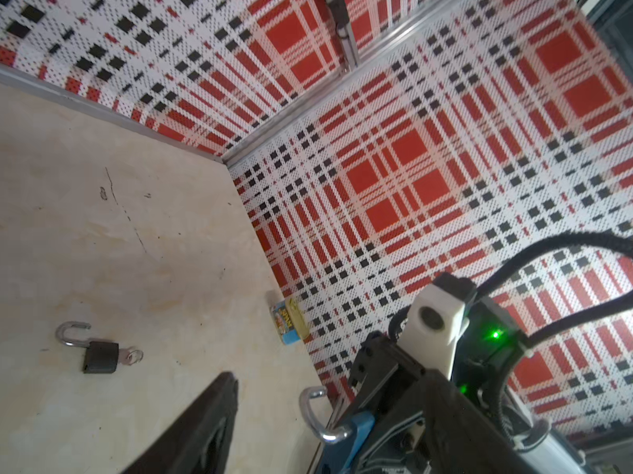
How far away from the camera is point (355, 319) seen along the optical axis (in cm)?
75.0

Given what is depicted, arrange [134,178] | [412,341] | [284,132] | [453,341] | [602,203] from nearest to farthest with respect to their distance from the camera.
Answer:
[453,341] < [412,341] < [134,178] < [602,203] < [284,132]

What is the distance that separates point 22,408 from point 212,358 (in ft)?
0.729

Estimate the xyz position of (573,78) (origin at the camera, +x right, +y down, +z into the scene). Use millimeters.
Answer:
(583, -337, 571)

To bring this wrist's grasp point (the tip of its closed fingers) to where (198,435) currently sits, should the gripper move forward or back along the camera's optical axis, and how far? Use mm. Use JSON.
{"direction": "back", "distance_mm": 25}

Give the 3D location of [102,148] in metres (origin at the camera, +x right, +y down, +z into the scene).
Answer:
(-0.353, -0.137, 0.460)

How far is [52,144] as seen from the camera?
393mm

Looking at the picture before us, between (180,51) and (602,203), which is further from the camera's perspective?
(602,203)

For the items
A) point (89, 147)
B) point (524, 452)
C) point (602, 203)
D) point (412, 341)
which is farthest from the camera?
point (602, 203)

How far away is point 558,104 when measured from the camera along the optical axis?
0.581 metres

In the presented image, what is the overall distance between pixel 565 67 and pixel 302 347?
886mm

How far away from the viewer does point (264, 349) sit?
578mm

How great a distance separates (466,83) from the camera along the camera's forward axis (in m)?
0.644

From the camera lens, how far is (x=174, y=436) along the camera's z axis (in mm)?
66

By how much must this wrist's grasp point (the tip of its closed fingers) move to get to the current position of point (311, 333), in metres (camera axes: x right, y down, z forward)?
(-0.016, 0.217, 0.701)

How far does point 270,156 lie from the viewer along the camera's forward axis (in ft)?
2.695

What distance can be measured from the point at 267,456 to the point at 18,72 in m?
0.674

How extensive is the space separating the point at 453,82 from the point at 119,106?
0.754 meters

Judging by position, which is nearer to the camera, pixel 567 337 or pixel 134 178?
pixel 134 178

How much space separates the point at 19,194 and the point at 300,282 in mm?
585

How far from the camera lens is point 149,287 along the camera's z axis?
0.418 meters

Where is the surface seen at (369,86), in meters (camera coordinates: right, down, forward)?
(0.147, -0.385, 0.721)

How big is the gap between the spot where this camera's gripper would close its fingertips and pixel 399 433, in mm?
158

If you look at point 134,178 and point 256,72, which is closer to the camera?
point 134,178

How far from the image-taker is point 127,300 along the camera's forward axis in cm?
38.2

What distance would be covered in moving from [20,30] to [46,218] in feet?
0.876

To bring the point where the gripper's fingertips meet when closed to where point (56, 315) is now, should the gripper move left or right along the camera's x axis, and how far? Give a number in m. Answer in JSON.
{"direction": "left", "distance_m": 0.290}
